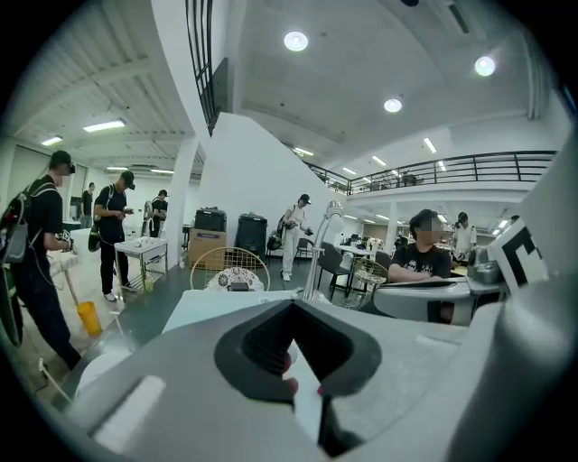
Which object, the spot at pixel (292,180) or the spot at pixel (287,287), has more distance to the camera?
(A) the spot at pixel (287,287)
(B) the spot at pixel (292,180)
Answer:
(B) the spot at pixel (292,180)
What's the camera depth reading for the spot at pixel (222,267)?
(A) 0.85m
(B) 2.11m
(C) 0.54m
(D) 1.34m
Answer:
(B) 2.11m
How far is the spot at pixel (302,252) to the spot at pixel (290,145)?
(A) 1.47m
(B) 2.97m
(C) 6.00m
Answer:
(C) 6.00m
